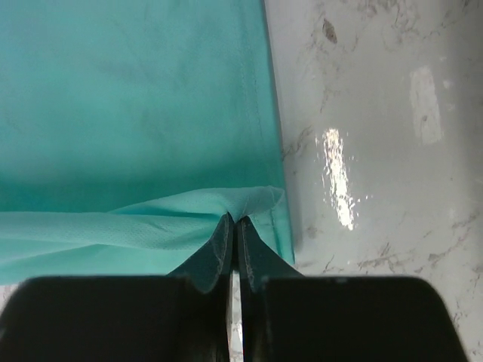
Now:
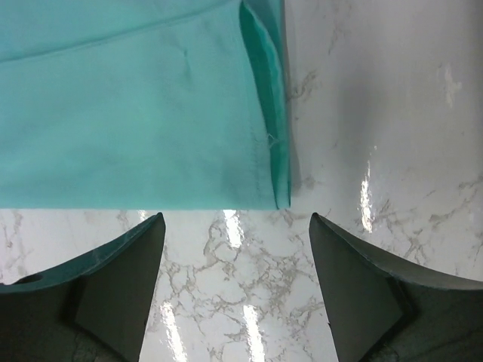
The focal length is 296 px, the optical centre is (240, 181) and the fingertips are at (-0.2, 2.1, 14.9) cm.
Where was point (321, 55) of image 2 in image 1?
[313, 113]
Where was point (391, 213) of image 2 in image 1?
[392, 255]
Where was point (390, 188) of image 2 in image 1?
[389, 232]
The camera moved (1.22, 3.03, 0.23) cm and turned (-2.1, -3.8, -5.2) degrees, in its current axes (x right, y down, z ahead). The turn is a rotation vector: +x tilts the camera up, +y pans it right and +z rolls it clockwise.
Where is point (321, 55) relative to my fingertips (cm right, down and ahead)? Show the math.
Same point in image 1: (313, 113)
Lens distortion: small
Corrected for the turn = (313, 113) rotated by (2.1, 3.8, 5.2) degrees = (342, 108)
Parallax in y = 108 - 55 = 53 px
Pixels from centre = 108 - 181 = -73 px
Depth = (focal length · move down - pixels from centre · move ahead) / parallax = (296 · 3.03 - (-73) · 0.23) / 53 = (896.88 - (-16.79)) / 53 = 913.67 / 53 = 17.2 cm
Right of the camera = (x - centre x) · depth / focal length = (321 - 240) · 17.2 / 296 = 4.7 cm
Down from the camera = (y - centre y) · depth / focal length = (55 - 181) · 17.2 / 296 = -7.3 cm
Offset = (right, down, depth) - fingertips = (4.7, -7.3, 17.2) - (-0.2, 2.1, 14.9) = (4.9, -9.4, 2.3) cm
Between the fingers? no
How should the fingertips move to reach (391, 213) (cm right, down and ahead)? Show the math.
Same point in image 1: (392, 255)
Lens distortion: small
Corrected for the turn = (392, 255) rotated by (2.1, 3.8, 5.2) degrees = (409, 261)
Parallax in y = 261 - 213 = 48 px
Pixels from centre = 261 - 181 = 80 px
Depth = (focal length · move down - pixels from centre · move ahead) / parallax = (296 · 3.03 - 80 · 0.23) / 48 = (896.88 - 18.4) / 48 = 878.48 / 48 = 18.3 cm
Right of the camera = (x - centre x) · depth / focal length = (391 - 240) · 18.3 / 296 = 9.3 cm
Down from the camera = (y - centre y) · depth / focal length = (213 - 181) · 18.3 / 296 = 2.0 cm
Offset = (right, down, depth) - fingertips = (9.3, 2.0, 18.3) - (-0.2, 2.1, 14.9) = (9.5, -0.1, 3.4) cm
Between the fingers? no
